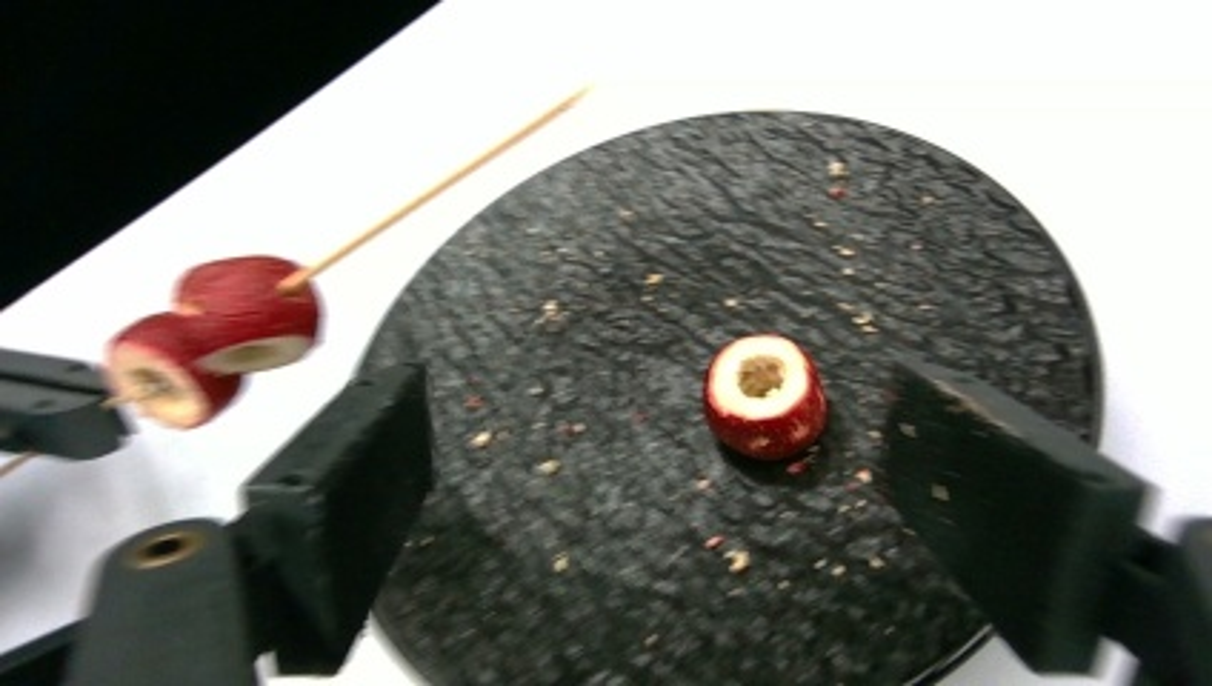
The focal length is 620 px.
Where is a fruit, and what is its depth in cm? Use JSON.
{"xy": [764, 393], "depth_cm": 15.3}
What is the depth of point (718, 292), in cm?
19.8
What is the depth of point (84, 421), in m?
0.16
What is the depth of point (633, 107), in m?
0.30
